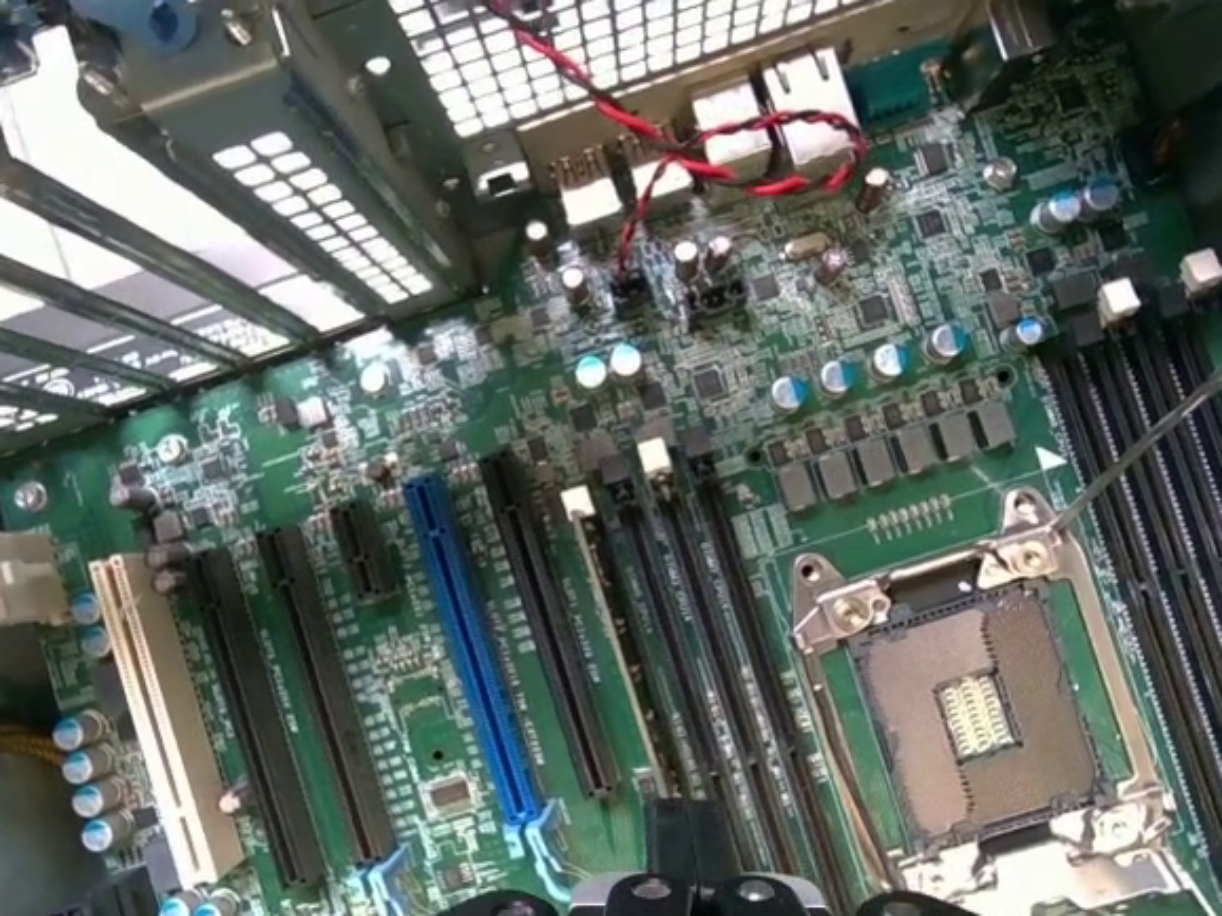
Prompt: How broad is the CPU socket at <974, 718>? Tell me briefly.
Response: 8 centimetres

